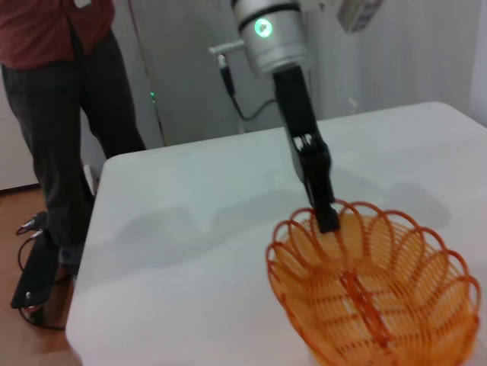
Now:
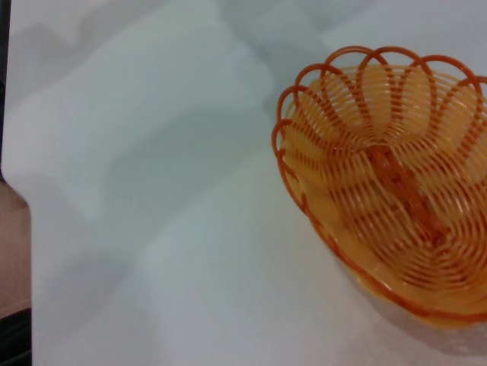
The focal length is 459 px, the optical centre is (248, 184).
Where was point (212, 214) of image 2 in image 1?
out of view
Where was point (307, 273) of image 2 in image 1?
out of view
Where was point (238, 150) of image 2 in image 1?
[262, 341]
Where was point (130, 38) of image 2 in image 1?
[187, 231]
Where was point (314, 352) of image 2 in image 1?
out of view
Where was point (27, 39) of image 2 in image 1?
[106, 220]
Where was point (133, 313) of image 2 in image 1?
out of view
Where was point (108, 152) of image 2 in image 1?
[154, 326]
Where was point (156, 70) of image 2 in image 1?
[204, 260]
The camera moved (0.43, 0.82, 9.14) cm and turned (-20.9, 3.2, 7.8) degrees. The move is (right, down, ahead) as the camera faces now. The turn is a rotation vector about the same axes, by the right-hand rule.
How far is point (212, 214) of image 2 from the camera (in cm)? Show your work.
In image 1: out of view, so can't triangulate
Depth: about 31.6 cm
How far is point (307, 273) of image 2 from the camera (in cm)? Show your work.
In image 1: out of view, so can't triangulate
Depth: about 27.9 cm
